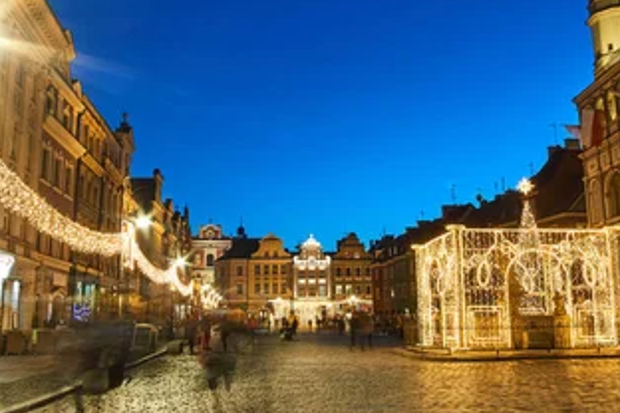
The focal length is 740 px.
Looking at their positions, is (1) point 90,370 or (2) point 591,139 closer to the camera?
(1) point 90,370

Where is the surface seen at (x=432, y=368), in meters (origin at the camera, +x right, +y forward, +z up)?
(3.33, 20.43, -4.35)

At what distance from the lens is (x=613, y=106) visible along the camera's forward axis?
4540 centimetres

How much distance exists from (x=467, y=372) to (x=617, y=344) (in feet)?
26.1

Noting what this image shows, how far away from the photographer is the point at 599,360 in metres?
22.1

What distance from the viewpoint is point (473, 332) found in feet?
79.9

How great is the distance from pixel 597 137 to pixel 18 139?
110 feet

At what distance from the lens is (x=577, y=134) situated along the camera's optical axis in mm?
48975

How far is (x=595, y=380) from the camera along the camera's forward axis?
15.7 metres

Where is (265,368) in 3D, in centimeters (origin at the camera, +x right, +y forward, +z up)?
(-127, 2210, -465)

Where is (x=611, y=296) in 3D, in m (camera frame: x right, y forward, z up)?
(9.84, 24.20, -2.93)

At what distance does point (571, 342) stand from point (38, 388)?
54.5ft

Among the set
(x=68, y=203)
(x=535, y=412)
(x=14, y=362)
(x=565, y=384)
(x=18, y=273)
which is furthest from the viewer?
(x=68, y=203)

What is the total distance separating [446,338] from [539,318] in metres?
3.28

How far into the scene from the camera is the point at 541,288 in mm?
24707

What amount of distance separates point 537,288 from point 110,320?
51.7 ft

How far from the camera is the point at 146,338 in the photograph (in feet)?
124

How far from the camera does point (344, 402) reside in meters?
12.9

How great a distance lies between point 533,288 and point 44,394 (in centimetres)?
1617

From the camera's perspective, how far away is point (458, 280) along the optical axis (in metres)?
23.2

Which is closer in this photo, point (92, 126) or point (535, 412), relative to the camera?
point (535, 412)

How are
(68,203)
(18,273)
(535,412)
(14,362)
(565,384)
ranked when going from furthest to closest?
(68,203) → (18,273) → (14,362) → (565,384) → (535,412)

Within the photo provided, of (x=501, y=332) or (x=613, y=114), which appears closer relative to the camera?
(x=501, y=332)
